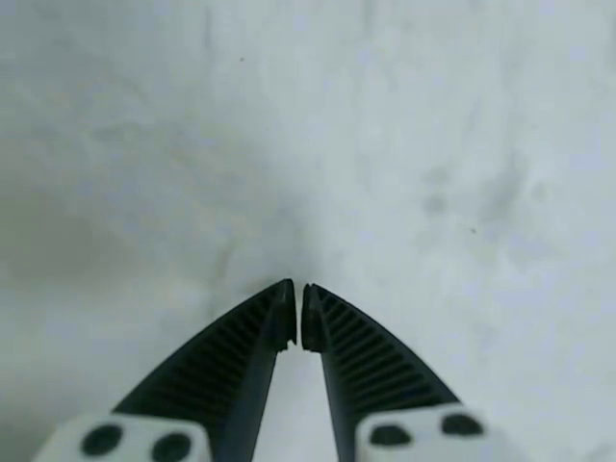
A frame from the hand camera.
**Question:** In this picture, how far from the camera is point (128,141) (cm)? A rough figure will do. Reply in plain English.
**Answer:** It's roughly 11cm from the lens.

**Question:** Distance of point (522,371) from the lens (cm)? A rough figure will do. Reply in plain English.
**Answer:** Close to 14cm.

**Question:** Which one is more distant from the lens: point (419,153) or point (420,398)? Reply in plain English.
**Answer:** It would be point (419,153).

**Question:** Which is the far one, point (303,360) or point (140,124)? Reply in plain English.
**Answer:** Point (303,360) sits farther back.

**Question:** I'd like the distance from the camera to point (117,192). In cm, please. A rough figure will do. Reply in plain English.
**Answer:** About 12cm from the camera.

